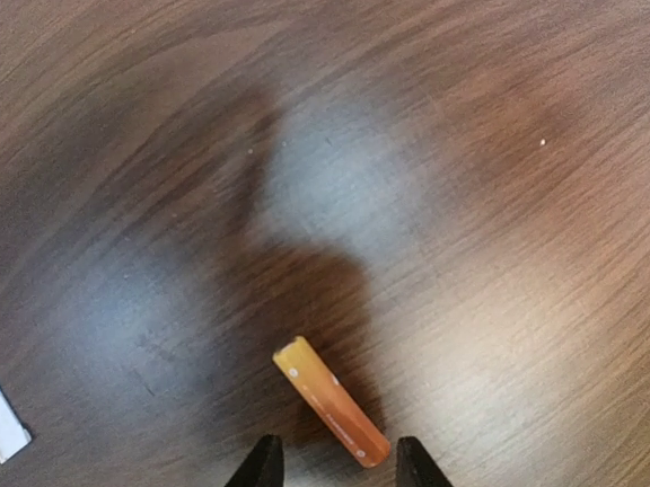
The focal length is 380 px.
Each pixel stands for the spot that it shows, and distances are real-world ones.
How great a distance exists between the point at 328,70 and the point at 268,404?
0.329 feet

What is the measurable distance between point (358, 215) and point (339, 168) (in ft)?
0.047

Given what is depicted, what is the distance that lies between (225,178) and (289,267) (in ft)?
0.103

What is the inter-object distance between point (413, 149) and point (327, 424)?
0.082 m

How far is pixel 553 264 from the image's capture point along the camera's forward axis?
0.344 ft

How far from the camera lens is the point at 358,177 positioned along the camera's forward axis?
105mm

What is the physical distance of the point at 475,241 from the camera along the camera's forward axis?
10.5cm

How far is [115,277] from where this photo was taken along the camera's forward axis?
105 mm

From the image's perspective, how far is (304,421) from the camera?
0.104 metres

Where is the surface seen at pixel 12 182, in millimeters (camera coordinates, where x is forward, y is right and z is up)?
(105, -113, 23)

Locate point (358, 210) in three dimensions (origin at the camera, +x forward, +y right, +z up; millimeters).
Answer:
(105, 9, 9)

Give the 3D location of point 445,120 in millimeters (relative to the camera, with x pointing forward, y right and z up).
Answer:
(106, 36, 37)

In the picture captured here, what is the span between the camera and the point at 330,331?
0.104 metres

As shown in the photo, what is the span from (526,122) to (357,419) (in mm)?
104

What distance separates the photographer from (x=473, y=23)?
0.107 metres

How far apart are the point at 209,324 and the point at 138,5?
113 mm

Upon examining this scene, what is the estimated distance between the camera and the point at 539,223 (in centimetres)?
10.5

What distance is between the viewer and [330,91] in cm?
10.6
